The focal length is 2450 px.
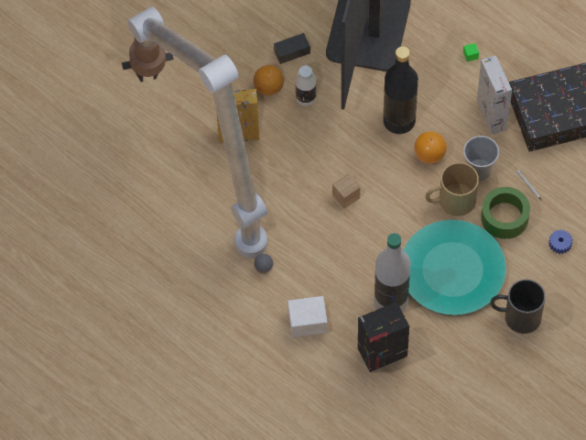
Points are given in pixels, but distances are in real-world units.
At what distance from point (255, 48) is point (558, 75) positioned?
71.3cm

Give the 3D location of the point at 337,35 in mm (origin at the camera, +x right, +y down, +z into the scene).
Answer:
(105, -435, 5790)

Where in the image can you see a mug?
(523,305)

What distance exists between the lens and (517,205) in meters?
5.57

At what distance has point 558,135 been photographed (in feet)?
18.43

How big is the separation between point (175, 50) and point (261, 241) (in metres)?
0.58

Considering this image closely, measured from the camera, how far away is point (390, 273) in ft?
17.35

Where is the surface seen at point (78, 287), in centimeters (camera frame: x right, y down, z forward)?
(-48.2, 15.1, 550.6)

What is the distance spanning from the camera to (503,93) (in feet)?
18.10

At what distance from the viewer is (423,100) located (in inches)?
225.07

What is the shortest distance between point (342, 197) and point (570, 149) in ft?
1.80

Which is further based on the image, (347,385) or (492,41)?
(492,41)

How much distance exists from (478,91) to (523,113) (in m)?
0.12

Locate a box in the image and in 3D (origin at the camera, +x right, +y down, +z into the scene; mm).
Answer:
[308, 316], at (33, 213, 5402)

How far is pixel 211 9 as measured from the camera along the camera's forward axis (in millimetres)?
5839

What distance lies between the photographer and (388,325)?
5.28 metres

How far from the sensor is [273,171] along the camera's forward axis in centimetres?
563.5
